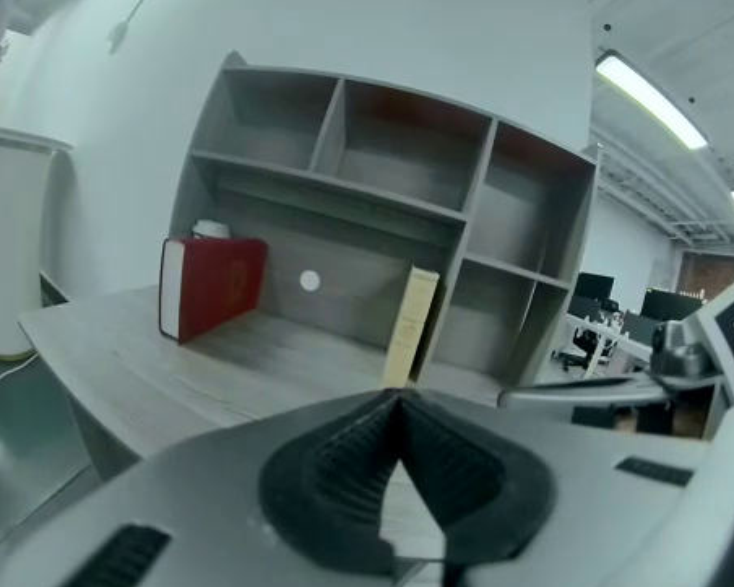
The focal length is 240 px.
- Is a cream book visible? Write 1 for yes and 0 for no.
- 1
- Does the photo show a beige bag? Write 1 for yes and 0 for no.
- 0
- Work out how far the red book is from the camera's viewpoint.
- 0.434 m
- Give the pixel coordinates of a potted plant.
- no potted plant in this image
